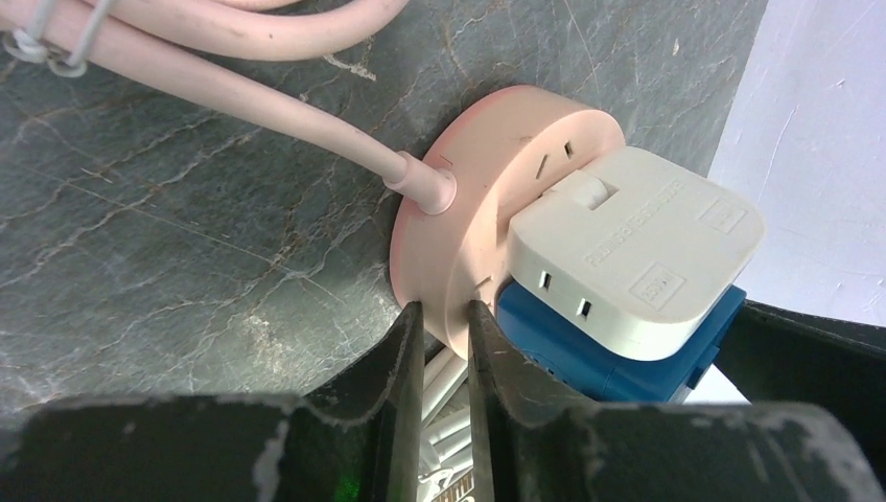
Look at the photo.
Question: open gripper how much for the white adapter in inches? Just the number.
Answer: 2.1

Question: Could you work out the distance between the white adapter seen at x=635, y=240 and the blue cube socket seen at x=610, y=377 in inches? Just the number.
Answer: 1.6

